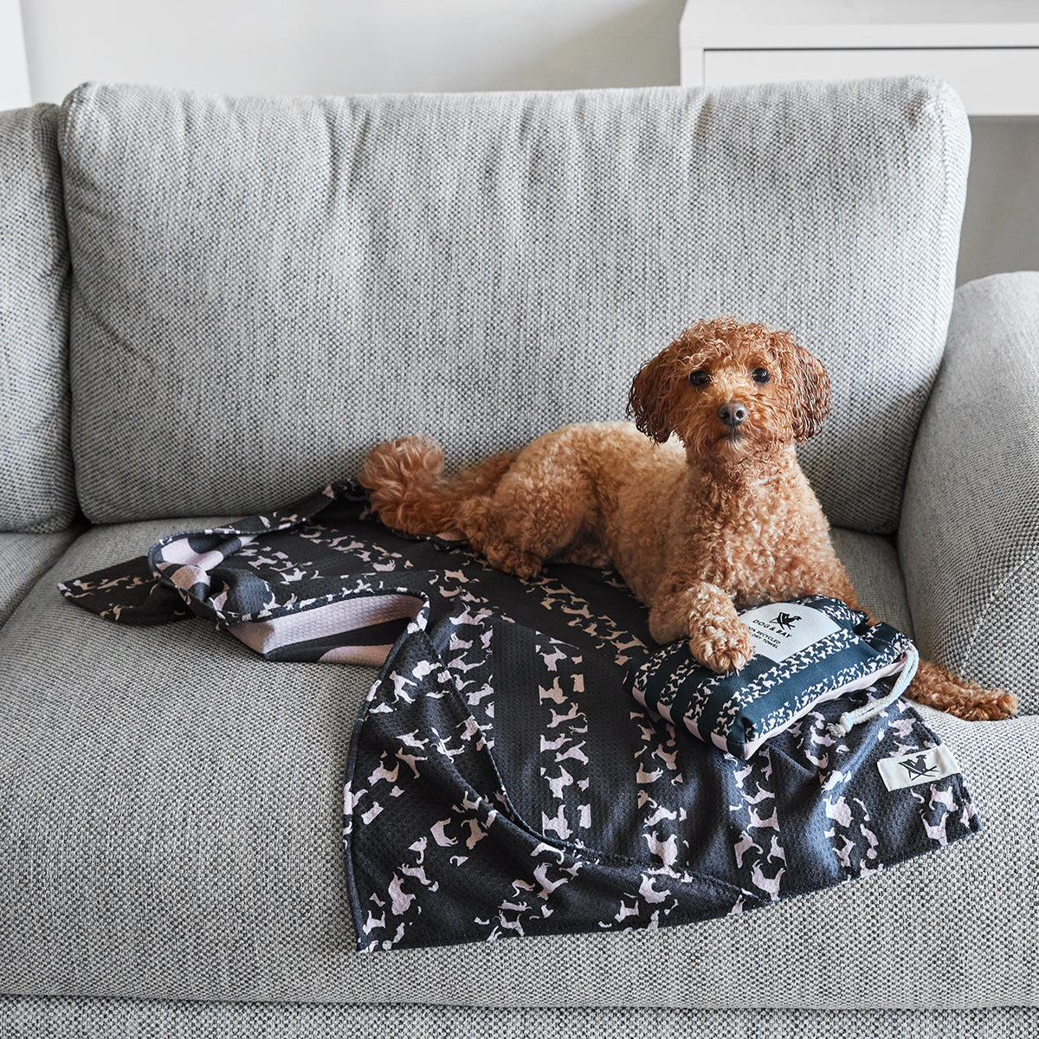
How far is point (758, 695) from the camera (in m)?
1.06
